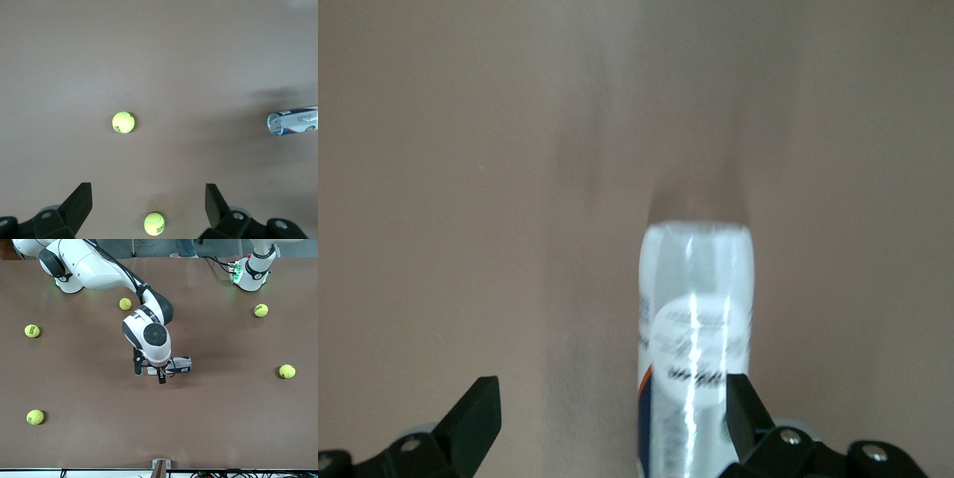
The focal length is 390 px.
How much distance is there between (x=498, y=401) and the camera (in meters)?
0.148

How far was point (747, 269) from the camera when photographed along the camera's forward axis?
0.242 m

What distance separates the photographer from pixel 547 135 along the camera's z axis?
27.9cm

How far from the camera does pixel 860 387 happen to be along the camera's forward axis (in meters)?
0.308

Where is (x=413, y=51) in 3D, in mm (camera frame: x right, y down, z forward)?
(-159, -134, 270)

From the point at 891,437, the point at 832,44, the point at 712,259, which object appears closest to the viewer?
the point at 712,259

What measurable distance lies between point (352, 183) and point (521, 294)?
15.0 cm

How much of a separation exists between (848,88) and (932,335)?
204 millimetres

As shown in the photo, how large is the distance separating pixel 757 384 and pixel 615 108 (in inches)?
9.48

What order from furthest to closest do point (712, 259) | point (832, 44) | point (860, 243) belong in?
point (860, 243)
point (832, 44)
point (712, 259)

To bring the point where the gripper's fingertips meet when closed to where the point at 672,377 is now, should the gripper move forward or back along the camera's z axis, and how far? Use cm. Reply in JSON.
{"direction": "forward", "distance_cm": 7.0}

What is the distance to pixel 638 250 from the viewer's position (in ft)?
0.959

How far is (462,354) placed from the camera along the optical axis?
0.303 m

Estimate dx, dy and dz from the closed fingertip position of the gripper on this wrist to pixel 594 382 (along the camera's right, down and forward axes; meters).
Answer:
(-0.024, 0.053, 0.142)

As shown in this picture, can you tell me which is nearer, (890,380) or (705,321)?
(705,321)

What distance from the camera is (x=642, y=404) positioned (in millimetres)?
253

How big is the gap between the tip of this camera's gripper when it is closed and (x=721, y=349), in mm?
91

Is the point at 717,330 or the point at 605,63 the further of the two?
the point at 605,63

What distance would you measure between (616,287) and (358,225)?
0.201 meters

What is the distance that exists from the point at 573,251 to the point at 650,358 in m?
0.100

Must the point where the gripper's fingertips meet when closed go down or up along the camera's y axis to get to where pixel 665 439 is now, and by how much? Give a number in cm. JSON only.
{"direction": "down", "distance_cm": 6.5}

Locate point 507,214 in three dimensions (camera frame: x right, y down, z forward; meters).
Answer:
(-0.098, -0.019, 0.287)

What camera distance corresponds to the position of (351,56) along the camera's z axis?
27.0 cm

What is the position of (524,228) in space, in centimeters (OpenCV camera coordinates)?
(-8.6, -0.9, 28.9)

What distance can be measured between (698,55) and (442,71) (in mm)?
182

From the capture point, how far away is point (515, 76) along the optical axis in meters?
0.273
